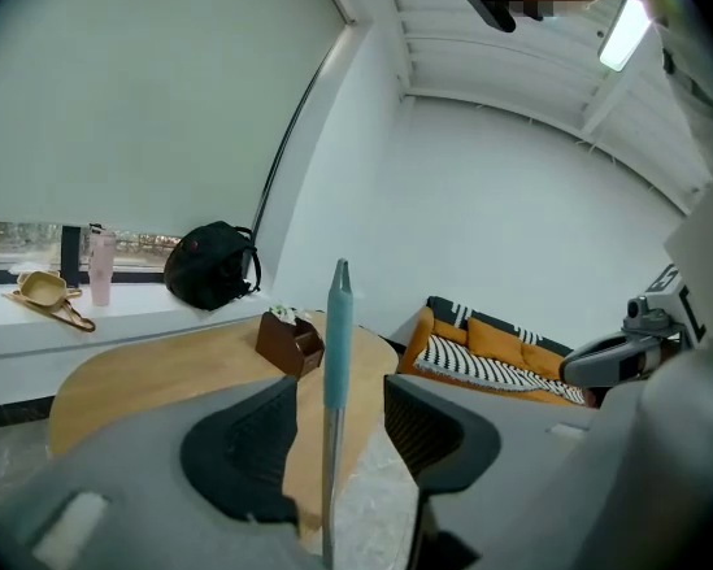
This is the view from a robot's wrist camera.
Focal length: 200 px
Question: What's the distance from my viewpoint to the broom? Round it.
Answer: No broom in this image.

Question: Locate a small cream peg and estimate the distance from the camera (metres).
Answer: Small cream peg not visible.

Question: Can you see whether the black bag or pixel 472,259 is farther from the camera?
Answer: Pixel 472,259.

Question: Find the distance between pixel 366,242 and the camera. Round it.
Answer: Roughly 1.9 m.

